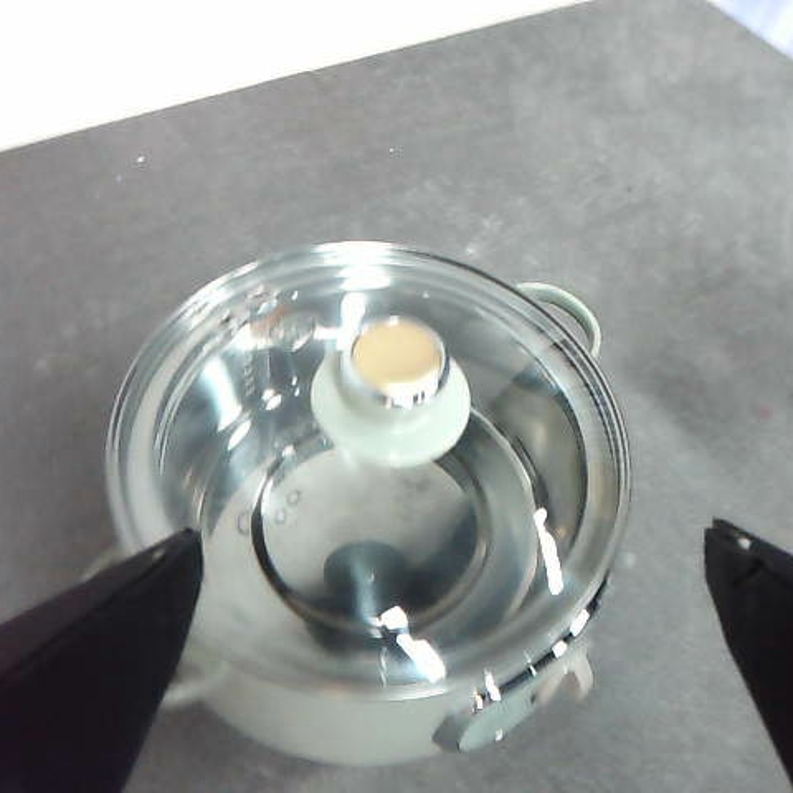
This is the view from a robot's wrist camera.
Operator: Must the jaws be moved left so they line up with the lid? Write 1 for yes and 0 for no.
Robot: 1
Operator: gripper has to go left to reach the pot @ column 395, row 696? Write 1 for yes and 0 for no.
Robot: 1
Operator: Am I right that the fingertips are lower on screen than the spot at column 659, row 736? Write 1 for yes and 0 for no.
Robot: 0.
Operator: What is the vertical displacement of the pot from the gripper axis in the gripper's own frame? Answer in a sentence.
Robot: Viewed through the wrist-mounted camera, the pot is displaced vertically from the gripper's boresight by 14.0 cm down.
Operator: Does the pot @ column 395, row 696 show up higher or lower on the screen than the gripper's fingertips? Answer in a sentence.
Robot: The pot @ column 395, row 696 is lower in the shot.
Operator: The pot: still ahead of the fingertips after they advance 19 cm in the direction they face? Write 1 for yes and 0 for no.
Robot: 0
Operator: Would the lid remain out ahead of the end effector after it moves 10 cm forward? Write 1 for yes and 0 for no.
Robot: 1
